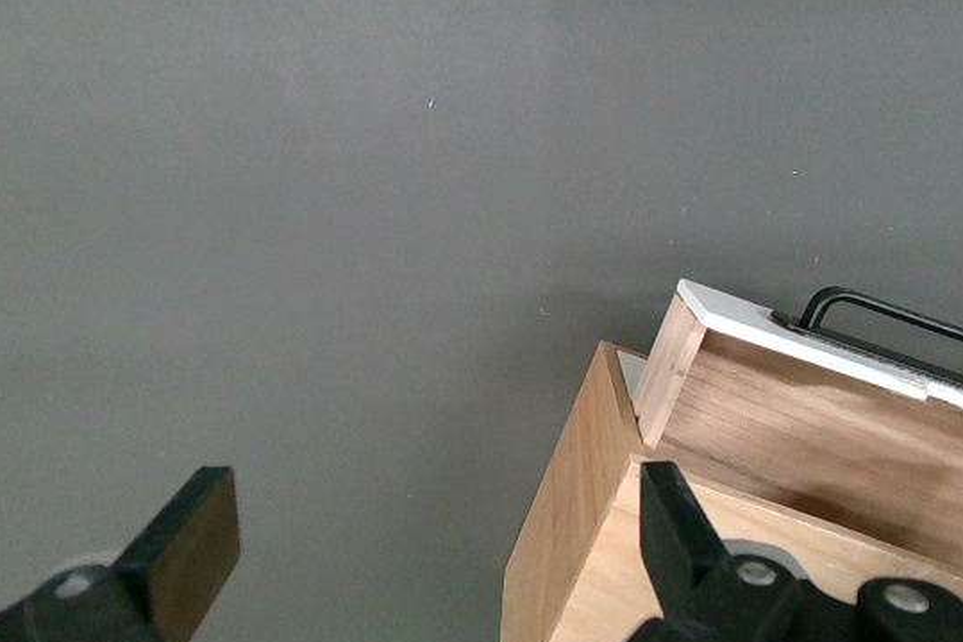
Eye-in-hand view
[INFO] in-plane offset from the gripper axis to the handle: Right: 225mm / up: 7mm.
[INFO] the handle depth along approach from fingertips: 272mm.
